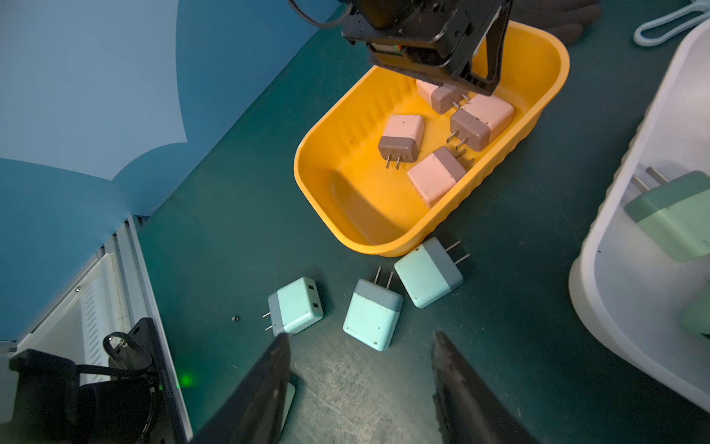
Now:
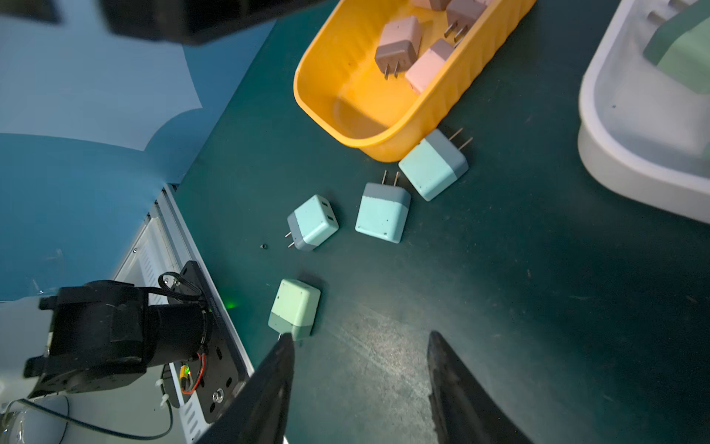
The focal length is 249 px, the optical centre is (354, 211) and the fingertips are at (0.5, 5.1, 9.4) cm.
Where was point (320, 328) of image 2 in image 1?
[290, 434]
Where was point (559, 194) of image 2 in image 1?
[549, 329]
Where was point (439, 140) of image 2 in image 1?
[437, 251]
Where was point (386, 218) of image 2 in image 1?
[378, 325]
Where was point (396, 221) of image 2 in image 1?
[388, 329]
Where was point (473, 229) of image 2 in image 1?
[465, 349]
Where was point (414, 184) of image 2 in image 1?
[410, 293]
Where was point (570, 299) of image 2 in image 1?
out of view
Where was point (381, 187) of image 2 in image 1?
[375, 287]
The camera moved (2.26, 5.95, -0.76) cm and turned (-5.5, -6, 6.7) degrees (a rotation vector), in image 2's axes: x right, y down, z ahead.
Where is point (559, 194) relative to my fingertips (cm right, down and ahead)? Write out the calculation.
Match in image 1: (549, 329)
Lens distortion: small, but non-square pixels can throw off triangulation
Estimated depth ≈ 18.6 cm
Right of the camera = (x - centre x) * depth / focal length = (559 - 354) * 18.6 / 249 = 15.3 cm
Down from the camera = (y - centre y) * depth / focal length = (194 - 211) * 18.6 / 249 = -1.3 cm
From the fingertips = (right, down, depth) - fingertips = (15.3, -1.3, 18.6) - (0.5, 5.1, 9.4) = (14.8, -6.4, 9.2) cm
Between the fingers? no
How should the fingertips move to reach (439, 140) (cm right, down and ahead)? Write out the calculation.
Match in image 1: (437, 251)
Lens distortion: small, but non-square pixels can throw off triangulation
Estimated depth ≈ 21.6 cm
Right of the camera ≈ 7.4 cm
Down from the camera ≈ -5.7 cm
From the fingertips = (right, down, depth) - fingertips = (7.4, -5.7, 21.6) - (0.5, 5.1, 9.4) = (6.9, -10.8, 12.2) cm
Between the fingers? no
